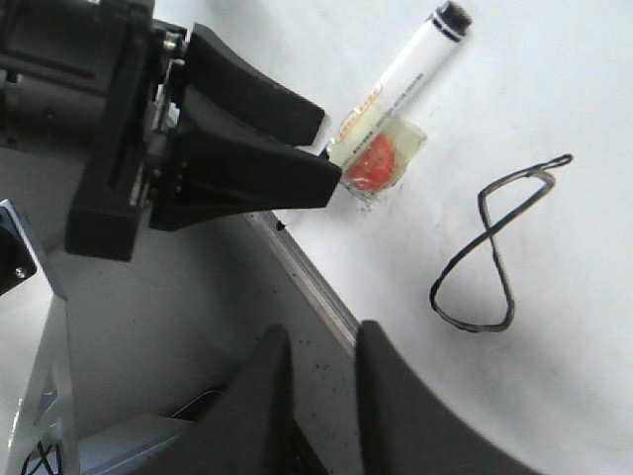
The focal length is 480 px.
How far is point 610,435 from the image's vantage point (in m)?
0.191

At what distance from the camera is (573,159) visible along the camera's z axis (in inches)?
7.16

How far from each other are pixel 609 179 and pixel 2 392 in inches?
18.39

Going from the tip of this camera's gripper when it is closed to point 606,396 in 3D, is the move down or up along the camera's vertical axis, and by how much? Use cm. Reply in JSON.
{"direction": "down", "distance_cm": 3.4}

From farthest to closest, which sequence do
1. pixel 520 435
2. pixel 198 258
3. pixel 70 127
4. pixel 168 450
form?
1. pixel 198 258
2. pixel 520 435
3. pixel 70 127
4. pixel 168 450

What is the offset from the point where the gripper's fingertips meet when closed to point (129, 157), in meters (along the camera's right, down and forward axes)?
(-0.065, -0.055, 0.047)

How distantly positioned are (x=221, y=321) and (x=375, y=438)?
1217 millimetres

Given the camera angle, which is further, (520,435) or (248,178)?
(520,435)

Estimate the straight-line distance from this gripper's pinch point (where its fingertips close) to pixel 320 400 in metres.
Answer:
0.977

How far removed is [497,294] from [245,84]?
0.484 ft

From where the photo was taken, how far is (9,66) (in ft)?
0.529

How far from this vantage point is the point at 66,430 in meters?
0.504

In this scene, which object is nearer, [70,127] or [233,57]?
[70,127]

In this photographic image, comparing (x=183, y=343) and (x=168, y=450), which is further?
(x=183, y=343)

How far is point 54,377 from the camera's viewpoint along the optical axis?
0.453 metres

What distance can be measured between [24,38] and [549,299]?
215mm

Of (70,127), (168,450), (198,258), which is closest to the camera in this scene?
(168,450)

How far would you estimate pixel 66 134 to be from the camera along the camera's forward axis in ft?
0.568

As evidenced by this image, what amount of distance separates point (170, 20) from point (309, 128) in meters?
0.165

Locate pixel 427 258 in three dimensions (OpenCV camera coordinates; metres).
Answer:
(0.052, 0.015, 0.233)

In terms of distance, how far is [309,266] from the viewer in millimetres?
289

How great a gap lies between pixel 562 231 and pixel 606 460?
0.094 meters

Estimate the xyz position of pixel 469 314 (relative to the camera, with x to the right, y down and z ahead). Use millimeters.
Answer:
(68, 40, 223)

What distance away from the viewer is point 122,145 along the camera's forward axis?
0.155 meters

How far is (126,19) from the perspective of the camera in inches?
6.93

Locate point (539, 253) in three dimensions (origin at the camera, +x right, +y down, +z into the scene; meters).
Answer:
(0.088, 0.011, 0.197)

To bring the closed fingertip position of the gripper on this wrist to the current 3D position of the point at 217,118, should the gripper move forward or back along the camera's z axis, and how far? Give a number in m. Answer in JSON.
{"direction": "forward", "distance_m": 0.064}
